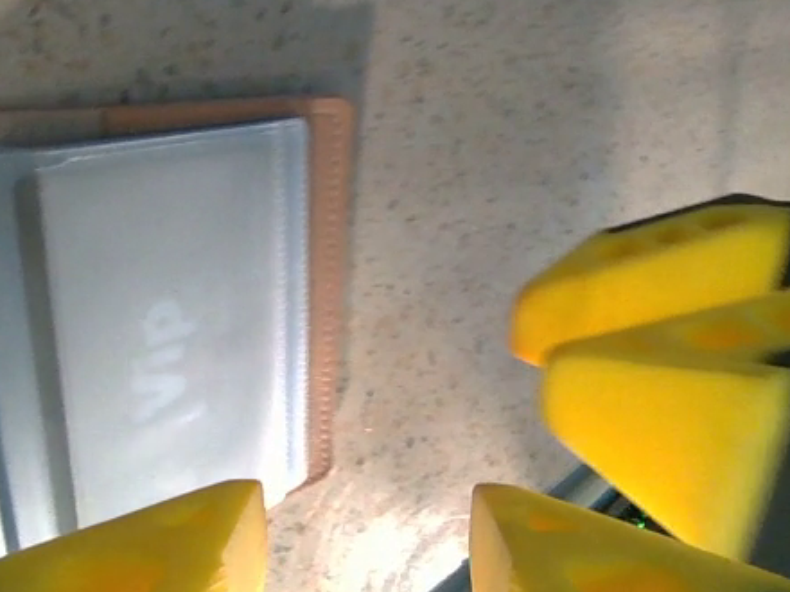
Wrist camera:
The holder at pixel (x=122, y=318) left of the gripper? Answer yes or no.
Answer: yes
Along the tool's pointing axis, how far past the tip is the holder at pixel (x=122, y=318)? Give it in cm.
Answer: 4.3
